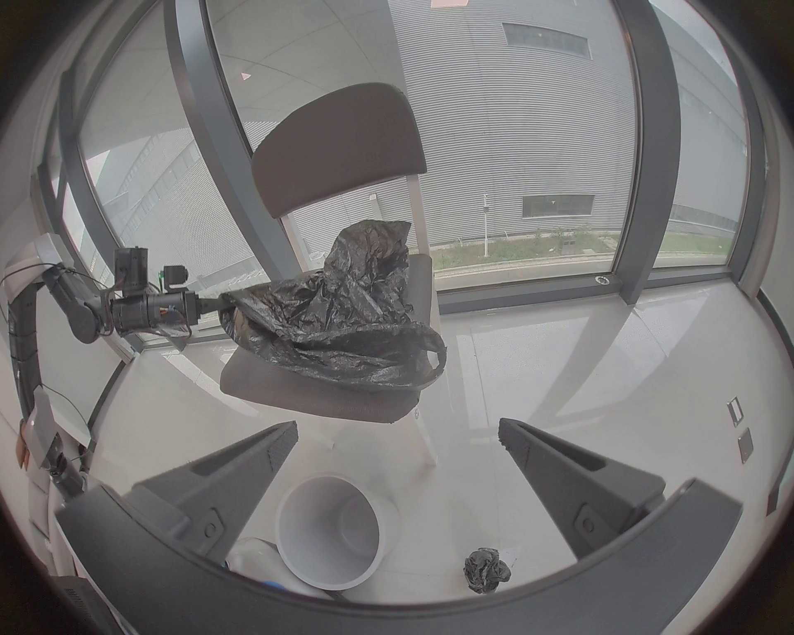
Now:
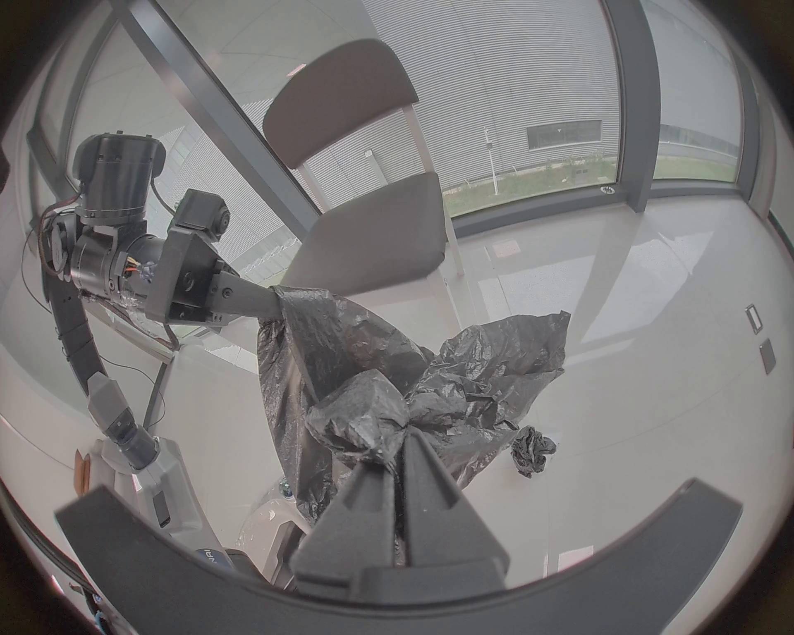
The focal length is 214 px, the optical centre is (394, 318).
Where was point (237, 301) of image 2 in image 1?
moved
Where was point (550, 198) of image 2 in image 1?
[549, 282]
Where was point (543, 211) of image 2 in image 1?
[539, 295]
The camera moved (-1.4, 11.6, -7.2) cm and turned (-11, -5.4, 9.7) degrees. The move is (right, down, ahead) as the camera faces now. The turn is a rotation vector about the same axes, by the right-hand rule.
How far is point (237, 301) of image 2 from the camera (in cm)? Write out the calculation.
In image 1: it moved, so can't triangulate
Depth ≈ 12.0 cm
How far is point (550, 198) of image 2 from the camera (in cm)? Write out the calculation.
In image 1: (549, 282)
Lens distortion: too large to triangulate
Depth ≈ 68.2 cm
